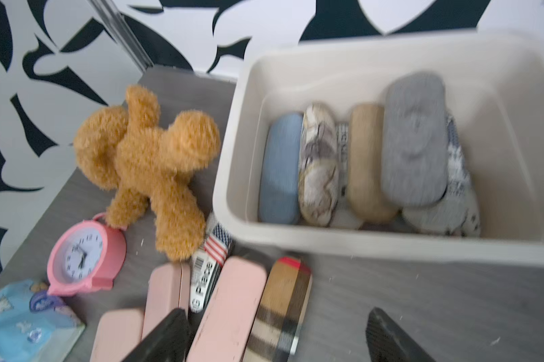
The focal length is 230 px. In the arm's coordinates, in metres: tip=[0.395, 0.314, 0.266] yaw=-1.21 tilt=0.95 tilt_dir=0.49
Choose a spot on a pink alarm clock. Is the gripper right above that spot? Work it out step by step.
Pink alarm clock: at (89, 251)
Spot straight below the gripper: (315, 315)
Gap right in the picture ≈ -0.361 m
Gap up in the picture ≈ 0.084 m
Picture right, in the arm's axes = (cos(yaw), sin(yaw)) = (cos(-1.21), sin(-1.21)) = (0.353, -0.936)
Picture up, in the arm's axes = (-sin(yaw), cos(yaw)) = (0.936, 0.353)
Move = gap right × picture right + gap up × picture up = -0.361 × (0.353, -0.936) + 0.084 × (0.936, 0.353) = (-0.049, 0.368) m
New position = tip + move = (0.395, 0.314) + (-0.049, 0.368) = (0.346, 0.682) m
Distance to move = √((-0.049)² + 0.368²) = 0.371 m
Lined up (within 0.02 m)? 0.371 ≥ 0.02, so no
